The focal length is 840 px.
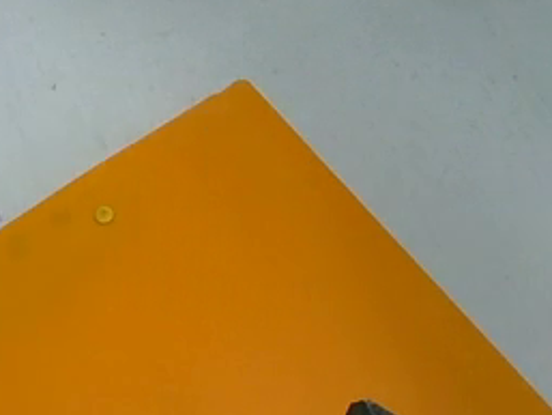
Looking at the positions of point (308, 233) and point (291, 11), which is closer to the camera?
point (308, 233)

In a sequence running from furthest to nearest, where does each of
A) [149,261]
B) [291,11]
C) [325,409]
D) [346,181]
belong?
[291,11] > [346,181] > [149,261] > [325,409]

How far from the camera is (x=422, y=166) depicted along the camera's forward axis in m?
0.364

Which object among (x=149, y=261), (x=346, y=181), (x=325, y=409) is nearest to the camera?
(x=325, y=409)

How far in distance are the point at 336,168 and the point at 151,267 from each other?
0.289ft

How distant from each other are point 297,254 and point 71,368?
0.328ft

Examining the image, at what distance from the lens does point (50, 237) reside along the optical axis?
338 mm

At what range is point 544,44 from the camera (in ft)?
1.283

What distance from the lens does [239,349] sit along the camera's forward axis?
32.1 cm

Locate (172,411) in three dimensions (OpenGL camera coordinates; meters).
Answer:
(-0.038, -0.076, -0.308)

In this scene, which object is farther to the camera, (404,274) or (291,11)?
(291,11)

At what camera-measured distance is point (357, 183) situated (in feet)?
1.183

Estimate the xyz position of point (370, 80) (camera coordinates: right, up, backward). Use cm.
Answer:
(3.9, 5.3, -38.4)

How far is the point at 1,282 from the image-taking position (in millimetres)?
328

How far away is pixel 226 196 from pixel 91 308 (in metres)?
0.073

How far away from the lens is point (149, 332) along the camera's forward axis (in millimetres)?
322

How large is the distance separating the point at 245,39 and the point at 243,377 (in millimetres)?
159

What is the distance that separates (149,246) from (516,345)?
146mm

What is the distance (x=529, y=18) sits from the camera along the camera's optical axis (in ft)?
1.304

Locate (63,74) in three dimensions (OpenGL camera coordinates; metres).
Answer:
(-0.098, 0.061, -0.387)

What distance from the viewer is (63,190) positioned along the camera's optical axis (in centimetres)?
34.9

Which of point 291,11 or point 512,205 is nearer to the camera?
point 512,205

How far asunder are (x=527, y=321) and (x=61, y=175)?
0.650ft
